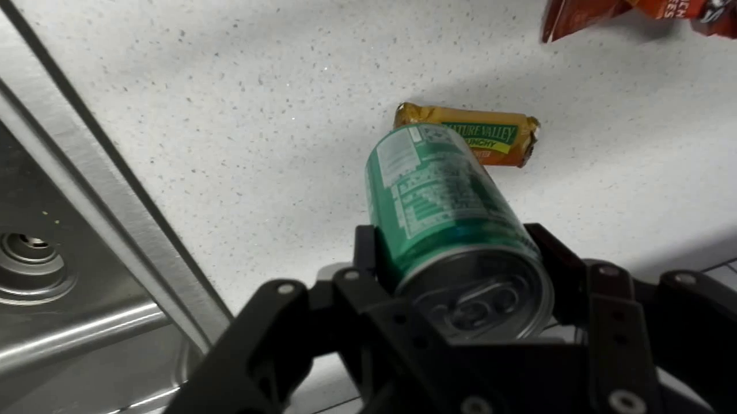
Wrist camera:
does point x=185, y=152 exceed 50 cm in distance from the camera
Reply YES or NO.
NO
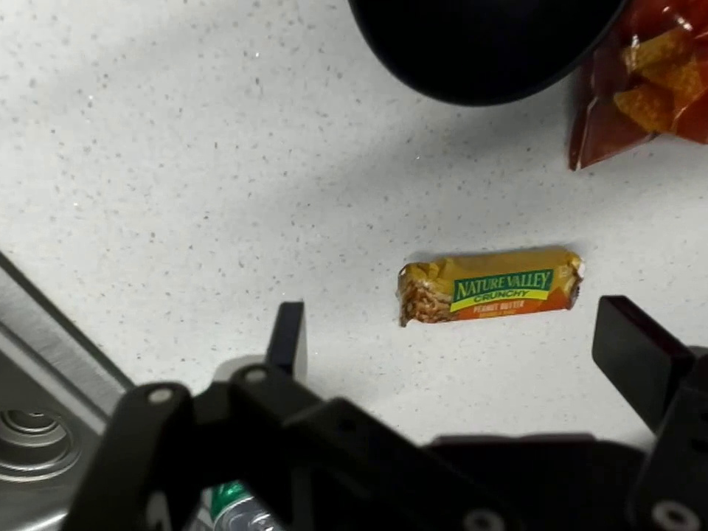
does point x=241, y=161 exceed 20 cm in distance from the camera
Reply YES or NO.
YES
